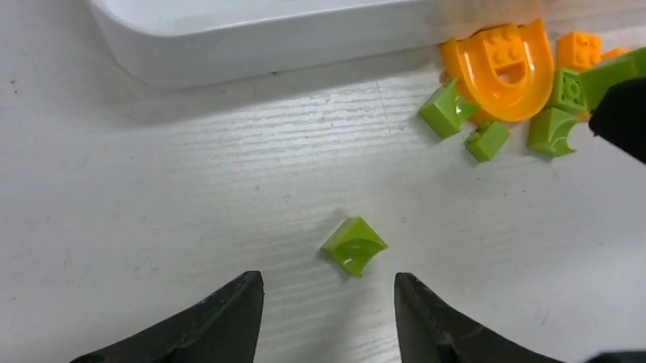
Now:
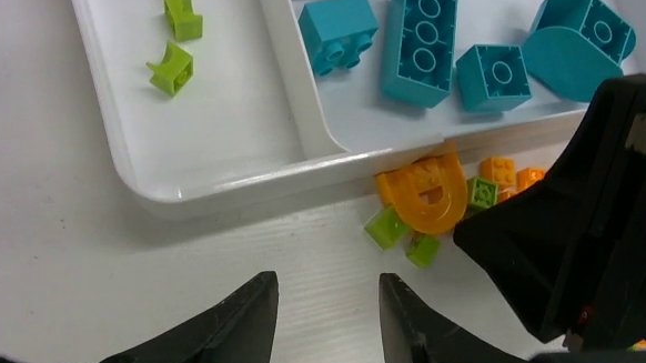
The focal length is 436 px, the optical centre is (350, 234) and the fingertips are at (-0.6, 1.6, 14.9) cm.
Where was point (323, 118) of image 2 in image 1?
out of view
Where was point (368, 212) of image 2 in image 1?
[425, 89]
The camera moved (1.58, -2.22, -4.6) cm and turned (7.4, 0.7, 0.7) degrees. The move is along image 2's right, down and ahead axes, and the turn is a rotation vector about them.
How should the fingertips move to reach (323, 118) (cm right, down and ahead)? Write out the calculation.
In image 1: out of view, so can't triangulate
Estimated depth ≈ 18.2 cm
Right of the camera = (x − centre x) × depth / focal length = (323 − 350) × 18.2 / 436 = -1.1 cm
Down from the camera = (y − centre y) × depth / focal length = (118 − 234) × 18.2 / 436 = -4.8 cm
Offset = (right, down, depth) − fingertips = (-1.1, -4.8, 18.2) − (-0.6, 1.6, 14.9) = (-0.5, -6.4, 3.3) cm
Between the fingers? no
